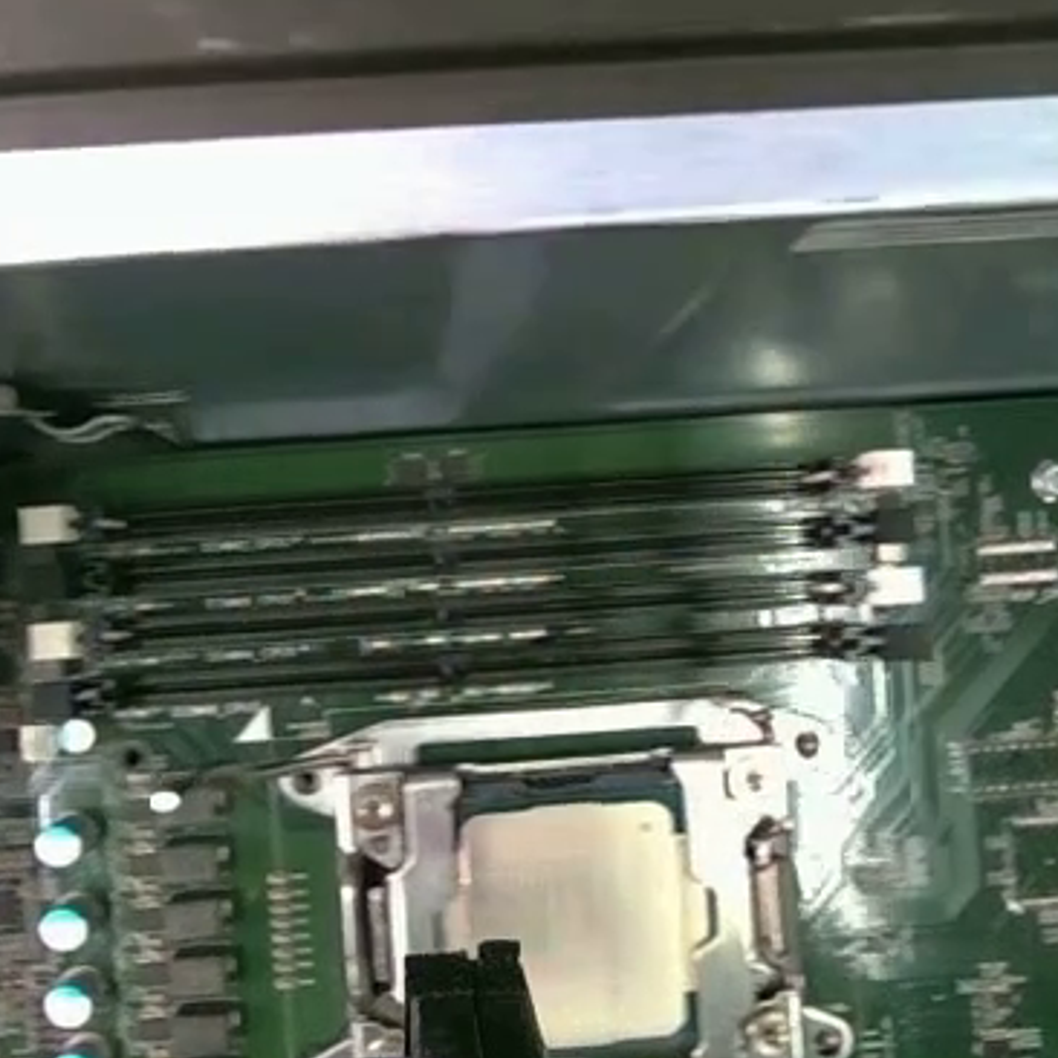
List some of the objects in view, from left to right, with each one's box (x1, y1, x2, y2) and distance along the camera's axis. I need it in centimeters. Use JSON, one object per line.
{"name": "blue silver capacitor", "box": [32, 815, 93, 870], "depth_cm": 20.4}
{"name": "blue silver capacitor", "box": [35, 896, 95, 954], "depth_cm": 20.4}
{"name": "blue silver capacitor", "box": [43, 968, 101, 1032], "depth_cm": 20.3}
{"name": "black RAM slot", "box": [95, 520, 833, 587], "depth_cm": 21.4}
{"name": "black RAM slot", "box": [98, 616, 833, 682], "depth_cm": 21.4}
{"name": "black RAM slot", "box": [101, 627, 879, 711], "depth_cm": 21.5}
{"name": "black RAM slot", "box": [101, 593, 760, 674], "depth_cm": 21.5}
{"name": "black RAM slot", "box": [104, 572, 861, 650], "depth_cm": 21.3}
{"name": "black RAM slot", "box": [110, 532, 870, 610], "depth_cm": 21.5}

